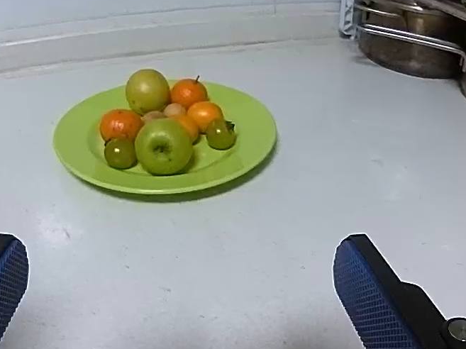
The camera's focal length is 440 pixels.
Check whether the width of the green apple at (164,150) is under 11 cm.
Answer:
yes
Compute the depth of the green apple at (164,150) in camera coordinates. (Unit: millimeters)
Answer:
366 mm
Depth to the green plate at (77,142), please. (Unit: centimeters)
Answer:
41.9 cm
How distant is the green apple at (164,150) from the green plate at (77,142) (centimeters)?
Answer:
10.2 cm
